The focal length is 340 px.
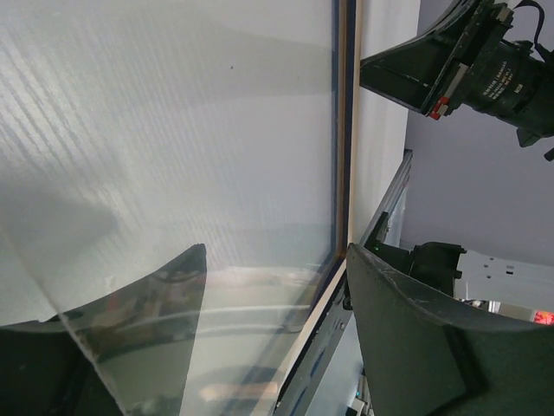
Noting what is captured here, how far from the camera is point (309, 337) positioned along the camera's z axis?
16.20 inches

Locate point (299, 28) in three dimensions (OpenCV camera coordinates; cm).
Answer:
(1.5, -12.8, 23.0)

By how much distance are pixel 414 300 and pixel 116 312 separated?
0.071 m

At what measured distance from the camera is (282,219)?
0.916ft

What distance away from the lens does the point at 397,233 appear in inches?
33.03

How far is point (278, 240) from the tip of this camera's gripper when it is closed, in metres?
0.133

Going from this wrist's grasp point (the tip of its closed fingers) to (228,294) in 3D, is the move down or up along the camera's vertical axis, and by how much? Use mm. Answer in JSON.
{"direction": "down", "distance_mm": 38}

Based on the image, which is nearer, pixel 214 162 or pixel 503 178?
pixel 214 162

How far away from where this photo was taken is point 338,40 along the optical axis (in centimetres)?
28.7

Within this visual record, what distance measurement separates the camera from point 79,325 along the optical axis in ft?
0.210

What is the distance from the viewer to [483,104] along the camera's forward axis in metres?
0.291

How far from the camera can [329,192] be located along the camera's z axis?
35.7cm

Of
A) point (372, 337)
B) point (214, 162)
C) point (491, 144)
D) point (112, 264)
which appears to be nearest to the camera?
point (372, 337)

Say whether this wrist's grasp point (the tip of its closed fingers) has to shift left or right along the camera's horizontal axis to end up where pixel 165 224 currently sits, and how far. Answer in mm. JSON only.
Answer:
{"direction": "left", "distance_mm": 55}

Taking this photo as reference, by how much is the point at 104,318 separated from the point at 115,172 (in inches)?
3.28

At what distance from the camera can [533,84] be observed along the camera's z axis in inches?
10.97

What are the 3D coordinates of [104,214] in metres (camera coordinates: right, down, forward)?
(-0.071, 0.000, 0.138)

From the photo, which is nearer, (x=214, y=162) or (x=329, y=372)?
(x=214, y=162)

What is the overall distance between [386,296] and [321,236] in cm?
27.4

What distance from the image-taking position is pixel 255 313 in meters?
0.276

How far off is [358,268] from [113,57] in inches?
4.76

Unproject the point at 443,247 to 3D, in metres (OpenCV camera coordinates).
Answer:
(0.261, 0.052, 0.529)

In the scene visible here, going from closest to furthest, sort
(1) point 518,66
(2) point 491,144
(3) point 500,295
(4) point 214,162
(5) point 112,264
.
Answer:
(5) point 112,264 < (4) point 214,162 < (1) point 518,66 < (3) point 500,295 < (2) point 491,144

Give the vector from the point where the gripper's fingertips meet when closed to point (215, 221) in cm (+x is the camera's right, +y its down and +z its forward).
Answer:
(-3.6, -1.3, 5.5)

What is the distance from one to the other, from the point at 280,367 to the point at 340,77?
0.292 m

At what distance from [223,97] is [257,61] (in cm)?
3.7

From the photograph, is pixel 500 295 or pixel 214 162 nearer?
pixel 214 162
